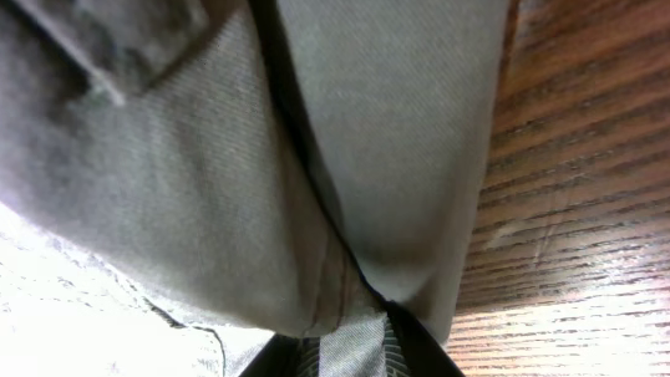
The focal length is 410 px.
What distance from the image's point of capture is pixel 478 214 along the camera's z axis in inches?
2.81

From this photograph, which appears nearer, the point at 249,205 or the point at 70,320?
the point at 249,205

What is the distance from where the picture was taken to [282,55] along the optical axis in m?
0.061

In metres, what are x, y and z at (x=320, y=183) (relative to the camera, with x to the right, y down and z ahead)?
(-0.003, -0.001, 0.075)

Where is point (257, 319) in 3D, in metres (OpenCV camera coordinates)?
(-0.015, 0.026, 0.082)

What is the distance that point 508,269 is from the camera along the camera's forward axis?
0.076 metres

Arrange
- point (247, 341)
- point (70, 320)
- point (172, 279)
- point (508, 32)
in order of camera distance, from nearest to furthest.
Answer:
point (508, 32) < point (172, 279) < point (247, 341) < point (70, 320)

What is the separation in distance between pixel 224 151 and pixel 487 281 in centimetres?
5.6

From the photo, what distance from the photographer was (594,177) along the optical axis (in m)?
0.060

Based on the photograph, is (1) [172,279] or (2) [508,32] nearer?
(2) [508,32]

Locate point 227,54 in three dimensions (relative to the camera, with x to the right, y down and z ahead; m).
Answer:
(-0.015, -0.019, 0.058)

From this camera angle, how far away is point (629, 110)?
5.3 cm

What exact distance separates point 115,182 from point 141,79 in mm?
17

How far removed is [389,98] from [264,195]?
26 millimetres

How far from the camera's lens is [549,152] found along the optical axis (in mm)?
60

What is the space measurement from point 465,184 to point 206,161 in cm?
4.3

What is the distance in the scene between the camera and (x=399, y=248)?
8.0cm

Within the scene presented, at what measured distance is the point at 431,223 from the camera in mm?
74

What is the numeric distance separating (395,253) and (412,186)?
17mm

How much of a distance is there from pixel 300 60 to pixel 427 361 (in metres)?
0.052

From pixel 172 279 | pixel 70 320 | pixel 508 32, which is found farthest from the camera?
pixel 70 320

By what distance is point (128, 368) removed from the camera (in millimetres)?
164

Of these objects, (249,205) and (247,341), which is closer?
(249,205)
